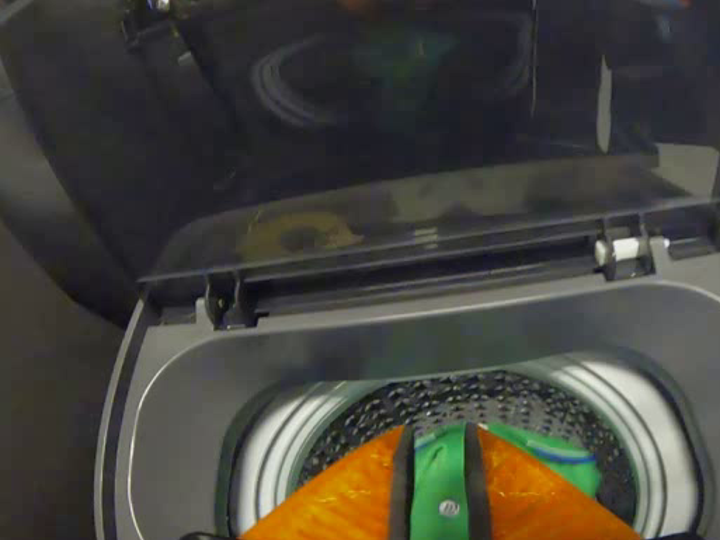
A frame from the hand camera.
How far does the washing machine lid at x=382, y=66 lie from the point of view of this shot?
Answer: 15.7 centimetres.
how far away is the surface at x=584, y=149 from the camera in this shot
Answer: 17.6 centimetres.
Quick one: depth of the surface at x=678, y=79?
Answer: 14.1 centimetres.
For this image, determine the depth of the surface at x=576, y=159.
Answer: 18.0 centimetres.
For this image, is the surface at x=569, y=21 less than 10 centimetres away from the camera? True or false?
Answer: False.
